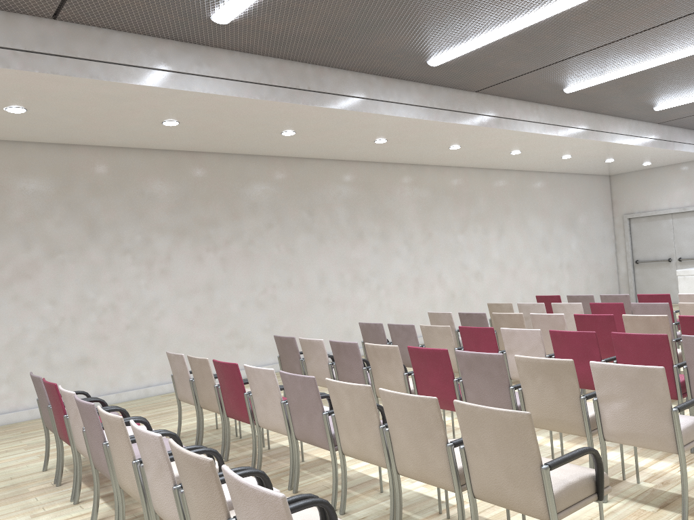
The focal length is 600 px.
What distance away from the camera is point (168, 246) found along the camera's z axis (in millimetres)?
8723

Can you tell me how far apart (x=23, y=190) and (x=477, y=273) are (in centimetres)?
867

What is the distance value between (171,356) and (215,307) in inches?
129

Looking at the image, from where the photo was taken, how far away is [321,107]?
712 centimetres

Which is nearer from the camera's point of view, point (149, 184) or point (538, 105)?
point (149, 184)

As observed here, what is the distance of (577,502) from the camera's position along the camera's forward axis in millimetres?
2804

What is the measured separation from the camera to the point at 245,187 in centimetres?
954

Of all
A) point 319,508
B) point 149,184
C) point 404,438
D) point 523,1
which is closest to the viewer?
point 319,508

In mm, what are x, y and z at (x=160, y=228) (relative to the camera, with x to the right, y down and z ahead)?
(-2692, -462, 8666)

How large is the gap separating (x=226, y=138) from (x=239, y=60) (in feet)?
6.47

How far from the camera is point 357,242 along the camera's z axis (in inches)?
427

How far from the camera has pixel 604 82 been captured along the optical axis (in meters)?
8.87

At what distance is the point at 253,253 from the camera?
9.56 meters

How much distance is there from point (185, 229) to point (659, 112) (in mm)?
8770

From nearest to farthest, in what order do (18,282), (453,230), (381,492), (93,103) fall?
(381,492) < (93,103) < (18,282) < (453,230)

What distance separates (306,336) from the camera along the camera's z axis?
33.1 feet

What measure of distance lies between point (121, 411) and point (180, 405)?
1.46m

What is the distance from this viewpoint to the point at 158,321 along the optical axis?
8.57 metres

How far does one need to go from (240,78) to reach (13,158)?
130 inches

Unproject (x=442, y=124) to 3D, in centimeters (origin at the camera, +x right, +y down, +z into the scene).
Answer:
(136, -193, 855)

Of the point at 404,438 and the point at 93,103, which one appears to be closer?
the point at 404,438

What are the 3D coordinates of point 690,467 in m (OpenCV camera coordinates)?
(2.39, 1.44, 4.19)

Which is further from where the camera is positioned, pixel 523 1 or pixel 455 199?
pixel 455 199
